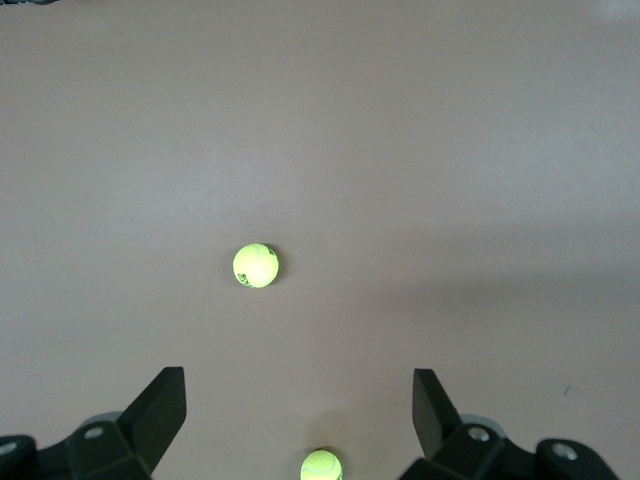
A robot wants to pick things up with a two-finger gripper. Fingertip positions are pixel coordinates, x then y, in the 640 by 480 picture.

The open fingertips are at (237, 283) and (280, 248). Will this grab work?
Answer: Yes

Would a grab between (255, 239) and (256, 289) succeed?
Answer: Yes

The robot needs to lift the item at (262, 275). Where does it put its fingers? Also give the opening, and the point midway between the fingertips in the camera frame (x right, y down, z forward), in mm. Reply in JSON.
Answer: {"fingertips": [[240, 242], [274, 287]], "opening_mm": 88, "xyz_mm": [-101, 32, 604]}

